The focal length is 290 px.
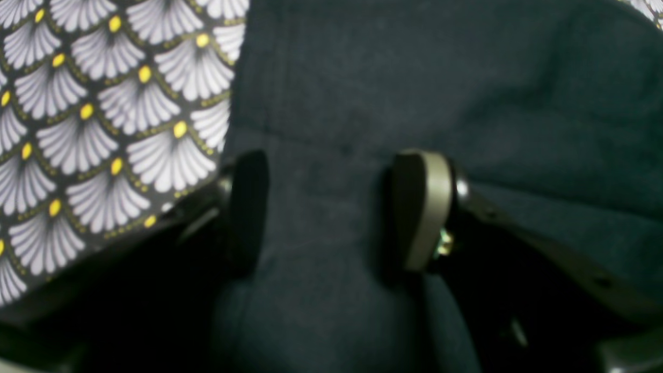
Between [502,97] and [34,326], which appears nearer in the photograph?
[34,326]

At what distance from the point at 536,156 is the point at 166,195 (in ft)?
0.512

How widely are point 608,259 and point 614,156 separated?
45 millimetres

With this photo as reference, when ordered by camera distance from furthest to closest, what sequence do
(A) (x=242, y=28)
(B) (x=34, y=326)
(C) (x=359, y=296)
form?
(A) (x=242, y=28) > (C) (x=359, y=296) > (B) (x=34, y=326)

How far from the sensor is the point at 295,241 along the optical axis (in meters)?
0.114

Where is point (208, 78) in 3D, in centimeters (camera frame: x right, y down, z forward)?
(-5.3, -4.7, 12.7)

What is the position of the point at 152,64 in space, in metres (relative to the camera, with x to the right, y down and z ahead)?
(-0.077, -0.053, 0.126)

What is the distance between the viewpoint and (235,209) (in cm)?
8.6

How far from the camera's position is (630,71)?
0.452ft

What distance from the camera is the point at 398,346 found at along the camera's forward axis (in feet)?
0.352

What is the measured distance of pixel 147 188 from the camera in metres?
0.118

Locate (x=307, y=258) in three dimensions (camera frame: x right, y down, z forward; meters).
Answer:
(-0.009, 0.027, 0.110)

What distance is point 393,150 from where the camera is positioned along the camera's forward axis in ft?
0.416

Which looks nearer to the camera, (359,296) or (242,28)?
(359,296)

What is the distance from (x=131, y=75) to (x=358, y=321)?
0.453 feet

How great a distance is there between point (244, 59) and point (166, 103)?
0.125ft

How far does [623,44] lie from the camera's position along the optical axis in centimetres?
14.0

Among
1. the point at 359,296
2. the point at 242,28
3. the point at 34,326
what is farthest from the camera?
the point at 242,28

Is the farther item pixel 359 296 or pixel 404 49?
pixel 404 49

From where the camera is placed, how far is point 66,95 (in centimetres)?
12.2

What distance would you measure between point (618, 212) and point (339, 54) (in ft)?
0.461

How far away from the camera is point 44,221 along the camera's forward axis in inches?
4.48

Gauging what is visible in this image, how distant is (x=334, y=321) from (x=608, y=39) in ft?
0.609
